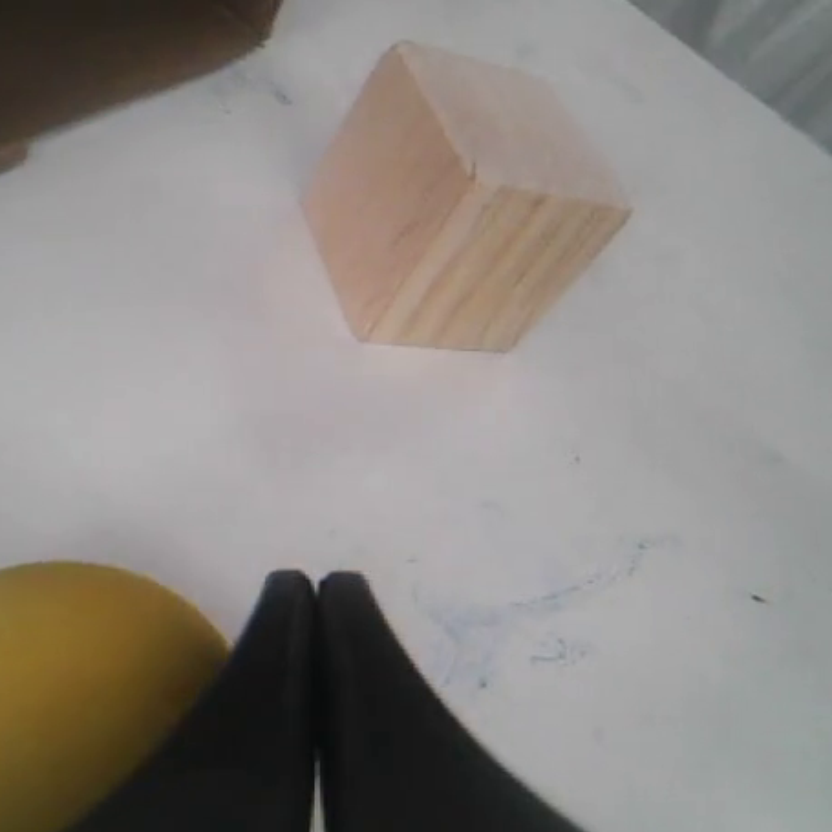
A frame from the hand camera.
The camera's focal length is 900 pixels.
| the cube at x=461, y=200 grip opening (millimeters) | 89 |
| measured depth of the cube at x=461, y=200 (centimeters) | 22 |
